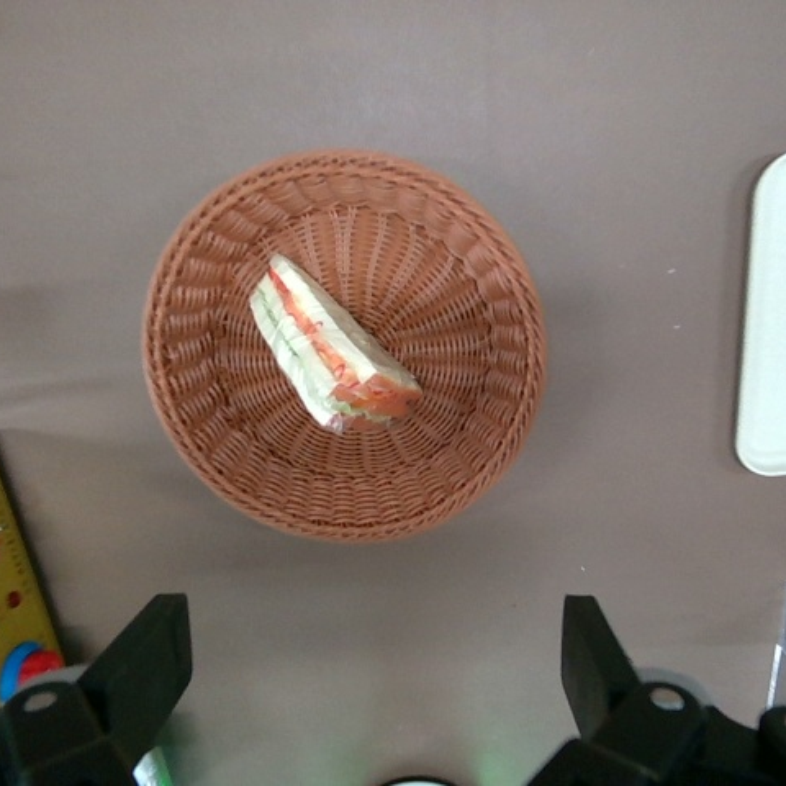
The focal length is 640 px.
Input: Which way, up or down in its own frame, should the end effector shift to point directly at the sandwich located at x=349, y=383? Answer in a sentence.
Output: In the gripper's own frame, the vertical direction toward the sandwich located at x=349, y=383 is up.
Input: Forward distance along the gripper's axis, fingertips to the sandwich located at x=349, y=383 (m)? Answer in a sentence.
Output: Measured along the approach axis, the fingertips are short of the sandwich located at x=349, y=383 by 0.247 m.
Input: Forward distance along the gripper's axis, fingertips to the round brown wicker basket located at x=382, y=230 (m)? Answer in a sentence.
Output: Measured along the approach axis, the fingertips are short of the round brown wicker basket located at x=382, y=230 by 0.341 m.
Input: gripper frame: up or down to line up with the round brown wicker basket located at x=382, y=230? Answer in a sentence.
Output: In the end effector's frame, the vertical direction toward the round brown wicker basket located at x=382, y=230 is up.
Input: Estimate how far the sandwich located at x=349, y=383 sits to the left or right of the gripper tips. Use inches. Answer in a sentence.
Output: The TCP must translate sideways to align with the sandwich located at x=349, y=383, by 1.4 in to the left.
